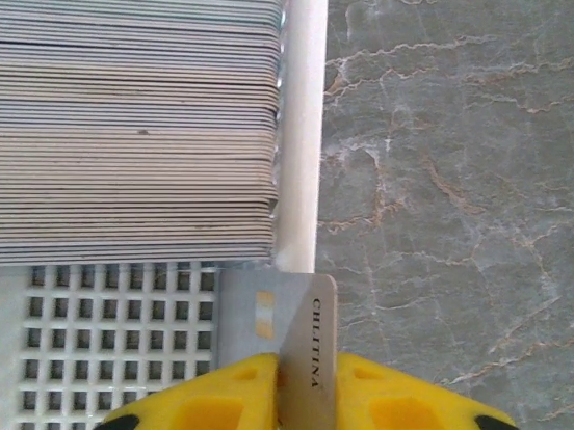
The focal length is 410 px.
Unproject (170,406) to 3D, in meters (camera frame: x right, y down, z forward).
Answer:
(-0.020, 0.032, 0.068)

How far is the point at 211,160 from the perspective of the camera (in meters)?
0.08

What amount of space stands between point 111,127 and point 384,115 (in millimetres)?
97

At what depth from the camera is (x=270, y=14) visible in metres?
0.08

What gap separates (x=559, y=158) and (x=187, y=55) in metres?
0.14

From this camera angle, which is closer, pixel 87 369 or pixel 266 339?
pixel 266 339

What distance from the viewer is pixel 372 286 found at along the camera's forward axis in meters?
0.14

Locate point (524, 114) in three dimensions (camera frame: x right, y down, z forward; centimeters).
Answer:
(9.2, -3.9, 15.2)

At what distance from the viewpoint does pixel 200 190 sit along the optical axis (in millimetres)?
81

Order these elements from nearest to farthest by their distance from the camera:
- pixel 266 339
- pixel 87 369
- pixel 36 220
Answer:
pixel 36 220 < pixel 266 339 < pixel 87 369

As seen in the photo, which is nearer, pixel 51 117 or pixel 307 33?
pixel 51 117

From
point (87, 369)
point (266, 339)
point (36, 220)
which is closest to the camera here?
point (36, 220)

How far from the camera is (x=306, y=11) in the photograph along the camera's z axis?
0.10m

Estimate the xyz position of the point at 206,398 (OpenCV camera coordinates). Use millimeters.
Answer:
(-14, 32, 72)

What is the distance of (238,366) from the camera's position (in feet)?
0.27

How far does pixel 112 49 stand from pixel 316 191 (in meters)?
0.05

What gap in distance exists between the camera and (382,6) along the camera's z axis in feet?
0.48

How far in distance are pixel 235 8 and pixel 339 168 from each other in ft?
0.23

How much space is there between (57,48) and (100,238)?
37mm

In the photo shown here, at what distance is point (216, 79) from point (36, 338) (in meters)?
0.10

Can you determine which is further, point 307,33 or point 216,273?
point 216,273

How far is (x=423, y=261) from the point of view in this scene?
0.14 m

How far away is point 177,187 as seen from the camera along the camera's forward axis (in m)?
0.08
